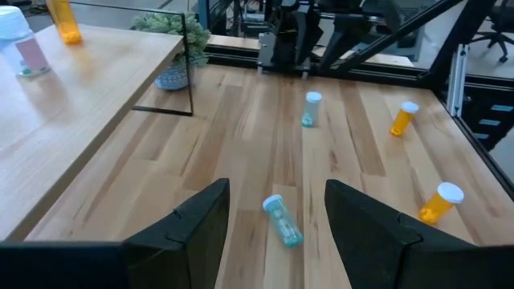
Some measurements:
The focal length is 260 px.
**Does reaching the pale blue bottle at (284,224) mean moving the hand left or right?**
That's right.

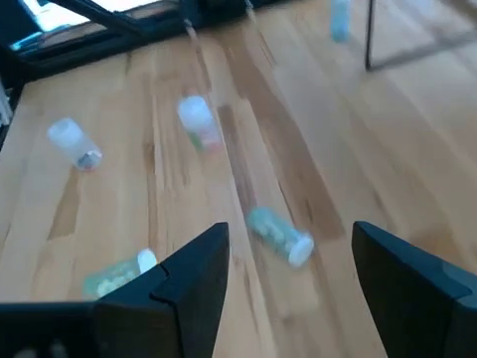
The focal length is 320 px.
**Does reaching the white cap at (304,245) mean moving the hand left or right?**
That's right.

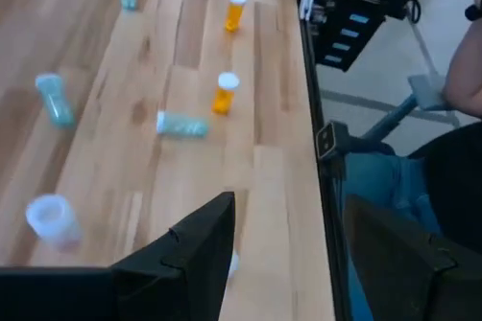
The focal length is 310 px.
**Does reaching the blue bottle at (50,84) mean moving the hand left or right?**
That's left.

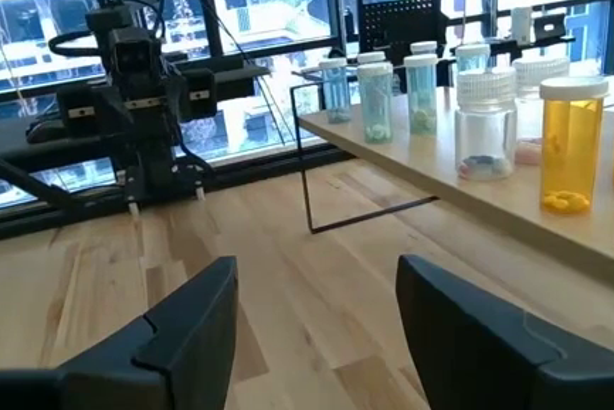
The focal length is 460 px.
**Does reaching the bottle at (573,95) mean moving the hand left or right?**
That's right.

